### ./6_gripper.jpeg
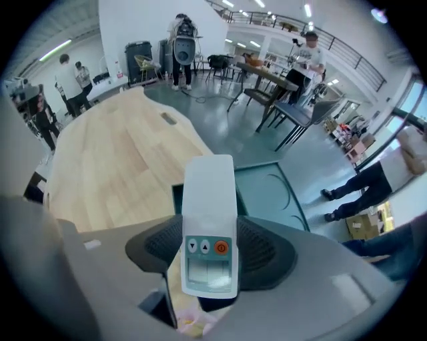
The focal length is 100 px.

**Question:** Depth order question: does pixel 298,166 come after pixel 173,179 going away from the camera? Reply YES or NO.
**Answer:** YES.

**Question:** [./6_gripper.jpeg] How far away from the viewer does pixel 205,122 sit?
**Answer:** Looks like 110.0 cm.

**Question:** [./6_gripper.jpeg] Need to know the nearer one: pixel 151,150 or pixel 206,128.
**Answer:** Pixel 151,150, it seems.

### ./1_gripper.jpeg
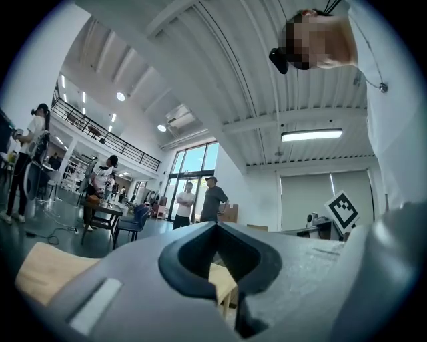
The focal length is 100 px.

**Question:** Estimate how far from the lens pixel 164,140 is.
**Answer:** That's 671.6 cm.

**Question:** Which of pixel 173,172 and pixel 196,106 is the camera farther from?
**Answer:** It would be pixel 173,172.

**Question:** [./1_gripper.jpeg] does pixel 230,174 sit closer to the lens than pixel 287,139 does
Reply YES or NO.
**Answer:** NO.

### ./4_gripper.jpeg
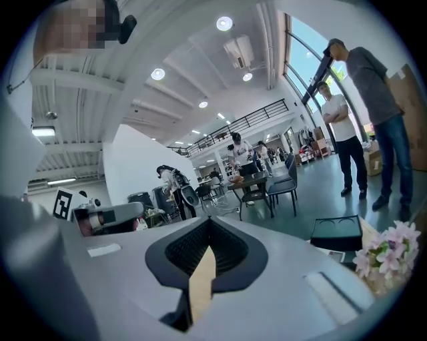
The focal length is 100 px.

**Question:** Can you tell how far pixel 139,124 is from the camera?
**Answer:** Its depth is about 588.3 cm.

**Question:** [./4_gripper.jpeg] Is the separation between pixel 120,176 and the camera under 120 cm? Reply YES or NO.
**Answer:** NO.

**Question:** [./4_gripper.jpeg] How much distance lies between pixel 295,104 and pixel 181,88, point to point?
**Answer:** Straight line: 611.1 cm.

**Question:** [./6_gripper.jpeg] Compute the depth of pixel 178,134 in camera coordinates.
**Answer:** It's 33.1 cm away.

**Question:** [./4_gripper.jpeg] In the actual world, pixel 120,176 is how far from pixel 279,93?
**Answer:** That's roughly 806.3 cm.

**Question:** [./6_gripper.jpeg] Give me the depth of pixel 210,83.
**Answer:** 186.4 cm from the camera.

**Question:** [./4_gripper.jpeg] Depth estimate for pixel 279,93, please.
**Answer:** The depth is 441.5 cm.

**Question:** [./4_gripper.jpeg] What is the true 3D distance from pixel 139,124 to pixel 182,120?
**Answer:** The distance is about 320.5 cm.

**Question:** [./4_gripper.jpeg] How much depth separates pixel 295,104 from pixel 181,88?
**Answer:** About 113.6 cm.

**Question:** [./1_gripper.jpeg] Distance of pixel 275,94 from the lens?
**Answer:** 95.8 cm from the camera.

